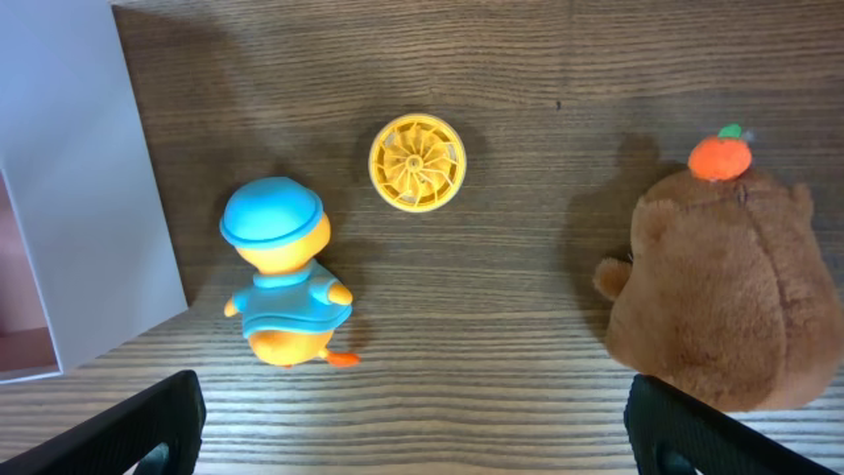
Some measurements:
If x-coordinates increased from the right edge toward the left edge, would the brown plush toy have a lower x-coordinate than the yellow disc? yes
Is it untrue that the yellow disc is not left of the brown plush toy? yes
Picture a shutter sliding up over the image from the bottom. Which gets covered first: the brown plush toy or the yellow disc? the brown plush toy
